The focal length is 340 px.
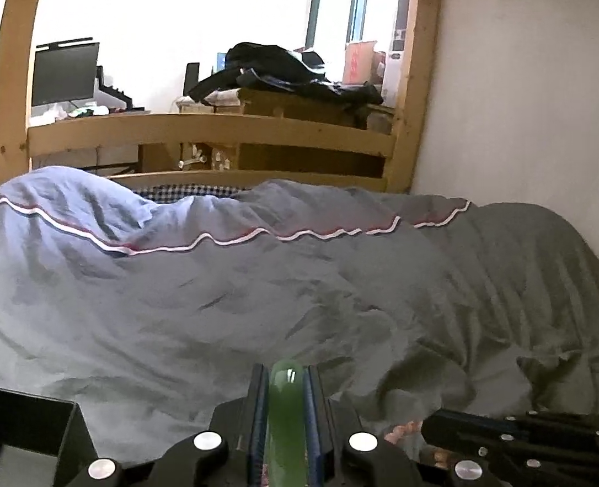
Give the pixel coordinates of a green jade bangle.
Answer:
(287, 443)

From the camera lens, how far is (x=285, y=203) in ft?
1.98

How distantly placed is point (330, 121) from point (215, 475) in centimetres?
99.0

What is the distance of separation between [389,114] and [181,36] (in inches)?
51.84

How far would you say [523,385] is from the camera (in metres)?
0.26

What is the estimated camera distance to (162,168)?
1.65 m

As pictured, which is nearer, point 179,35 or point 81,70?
point 81,70

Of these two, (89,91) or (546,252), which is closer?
(546,252)

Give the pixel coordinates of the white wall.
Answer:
(566, 122)

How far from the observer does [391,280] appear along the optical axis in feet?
1.43

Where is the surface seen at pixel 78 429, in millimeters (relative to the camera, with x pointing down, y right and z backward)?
(100, -126, -141)

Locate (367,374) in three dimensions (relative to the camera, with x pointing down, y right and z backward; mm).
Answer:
(114, 61, -280)

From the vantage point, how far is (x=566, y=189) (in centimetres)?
62.6

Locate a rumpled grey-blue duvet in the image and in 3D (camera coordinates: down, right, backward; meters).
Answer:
(179, 305), at (0.062, -0.124, -0.333)

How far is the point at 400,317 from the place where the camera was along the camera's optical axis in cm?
36.0

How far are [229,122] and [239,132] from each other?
3.5 centimetres

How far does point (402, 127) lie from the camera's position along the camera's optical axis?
0.98 m

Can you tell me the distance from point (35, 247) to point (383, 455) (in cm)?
41.7

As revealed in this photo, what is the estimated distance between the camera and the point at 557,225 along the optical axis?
0.57m

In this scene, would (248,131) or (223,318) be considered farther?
(248,131)
